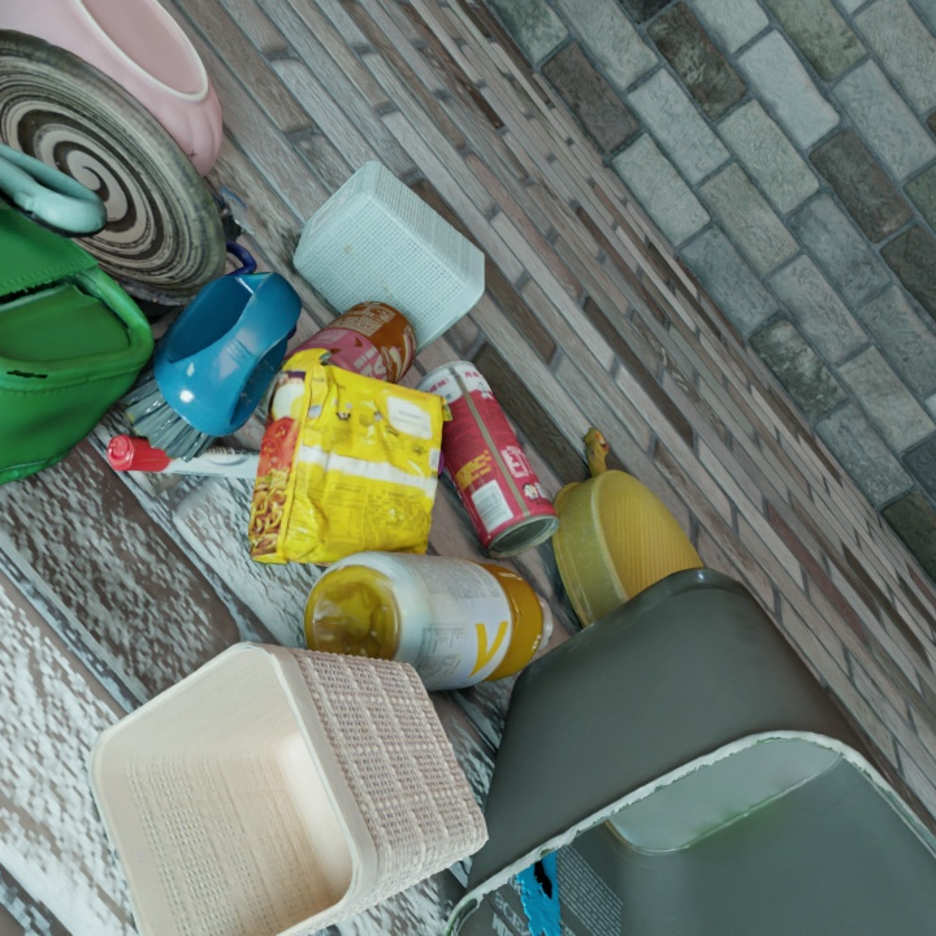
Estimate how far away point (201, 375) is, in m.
0.545
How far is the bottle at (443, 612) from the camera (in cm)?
61.9
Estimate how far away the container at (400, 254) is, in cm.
85.3
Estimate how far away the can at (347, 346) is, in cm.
71.8
